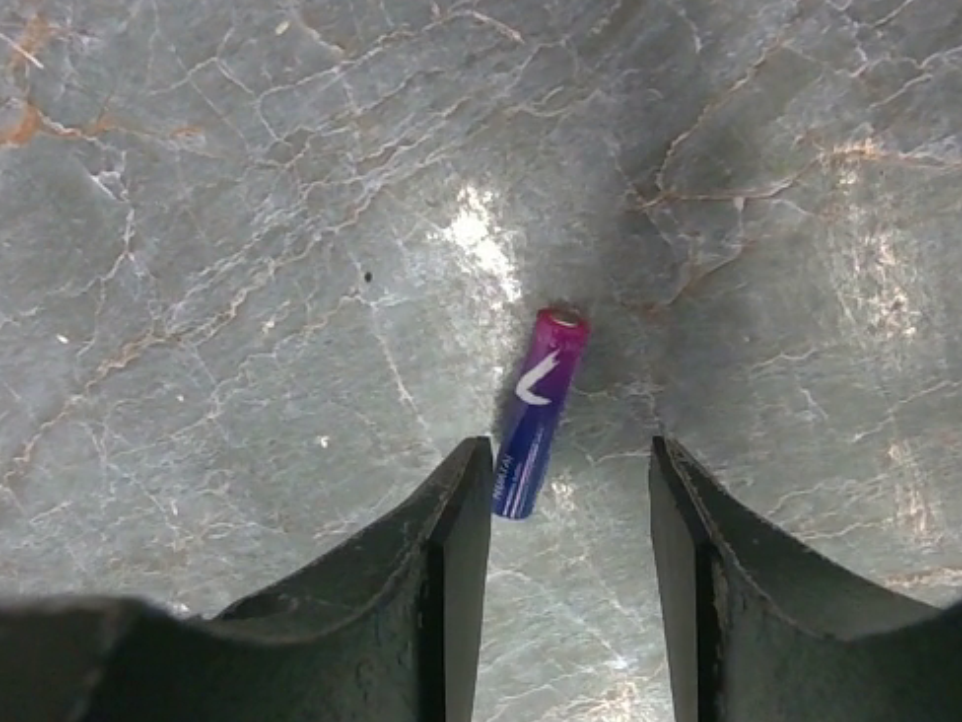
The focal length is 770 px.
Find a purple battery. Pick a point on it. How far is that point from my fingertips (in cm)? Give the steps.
Where the fingertips would meet: pixel (568, 460), depth ~ 14.9 cm
Purple battery: pixel (558, 340), depth ~ 14.8 cm
Ahead = object depth - fingertip depth = 14.8 - 14.9 = -0.1 cm
Right of the fingertips ~ -0.2 cm
Down from the fingertips ~ -2.3 cm
Total distance = sqrt(ahead**2 + right**2 + down**2) = sqrt((-0.1)**2 + (-0.2)**2 + (-2.3)**2) = 2.3 cm
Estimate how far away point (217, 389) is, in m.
0.167
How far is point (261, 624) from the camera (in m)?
0.069
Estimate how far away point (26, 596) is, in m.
0.195
